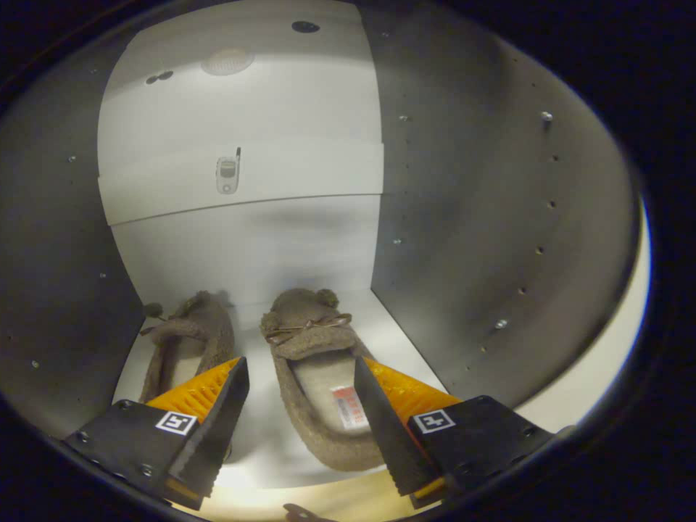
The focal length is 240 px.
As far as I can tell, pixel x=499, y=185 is 0.125 m from the camera.
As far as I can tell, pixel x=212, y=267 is 0.261 m from the camera.
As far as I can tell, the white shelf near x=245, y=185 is 0.229 m from the camera.
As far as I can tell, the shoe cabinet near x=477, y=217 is 0.151 m from the camera.
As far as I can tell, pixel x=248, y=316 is 0.279 m from the camera.
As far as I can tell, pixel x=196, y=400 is 0.073 m from the camera.
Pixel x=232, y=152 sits 0.206 m from the camera.
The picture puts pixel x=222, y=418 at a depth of 0.071 m.
